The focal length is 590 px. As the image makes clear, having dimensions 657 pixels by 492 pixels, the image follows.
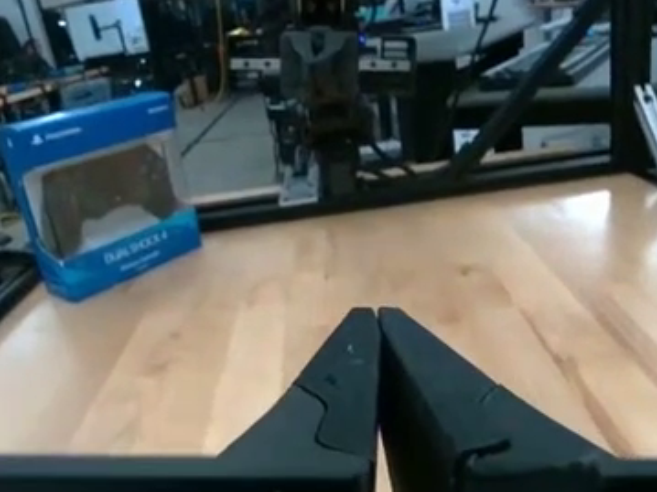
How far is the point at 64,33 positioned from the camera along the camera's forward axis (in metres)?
5.021

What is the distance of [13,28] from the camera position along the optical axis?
4859mm

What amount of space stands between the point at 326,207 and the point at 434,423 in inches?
26.96

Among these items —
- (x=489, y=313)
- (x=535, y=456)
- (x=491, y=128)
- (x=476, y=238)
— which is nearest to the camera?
(x=535, y=456)

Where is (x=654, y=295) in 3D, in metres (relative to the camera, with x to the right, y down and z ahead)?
(0.250, 0.038, 0.457)

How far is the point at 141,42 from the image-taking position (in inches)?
197.86

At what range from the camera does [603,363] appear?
388 millimetres

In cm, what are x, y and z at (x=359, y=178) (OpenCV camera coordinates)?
(4.0, -8.7, 76.2)

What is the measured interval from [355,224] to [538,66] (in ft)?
0.940

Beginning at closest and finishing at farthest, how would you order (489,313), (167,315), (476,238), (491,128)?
(489,313) < (167,315) < (476,238) < (491,128)

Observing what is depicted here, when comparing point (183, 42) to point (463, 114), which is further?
point (183, 42)

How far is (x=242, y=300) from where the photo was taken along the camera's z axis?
55.5 centimetres

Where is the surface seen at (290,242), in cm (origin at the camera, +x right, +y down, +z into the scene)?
(-4.4, -0.4, 67.9)

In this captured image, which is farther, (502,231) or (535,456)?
(502,231)

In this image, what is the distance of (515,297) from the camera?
48.8 cm

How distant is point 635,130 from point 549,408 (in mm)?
491

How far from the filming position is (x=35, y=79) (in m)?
4.910

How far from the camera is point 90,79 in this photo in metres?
5.085

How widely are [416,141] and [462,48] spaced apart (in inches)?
7.57

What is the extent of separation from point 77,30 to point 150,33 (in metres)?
0.621

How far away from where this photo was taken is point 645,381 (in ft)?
1.203

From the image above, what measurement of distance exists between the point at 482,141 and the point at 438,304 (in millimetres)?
321

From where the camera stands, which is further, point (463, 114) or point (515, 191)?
point (463, 114)
